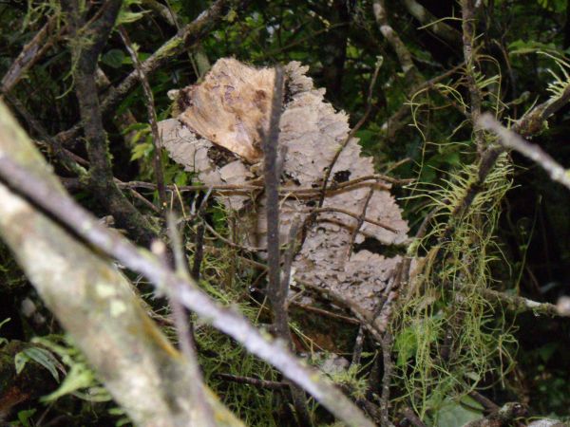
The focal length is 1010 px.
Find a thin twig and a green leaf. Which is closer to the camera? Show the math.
Thin twig: at (151, 117), depth ≈ 156.2 cm
Green leaf: at (72, 382), depth ≈ 122.3 cm
Compare the depths: 122.3 < 156.2
Answer: green leaf
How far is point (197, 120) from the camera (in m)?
1.880
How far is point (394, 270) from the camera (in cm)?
186.1
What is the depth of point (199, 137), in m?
1.882
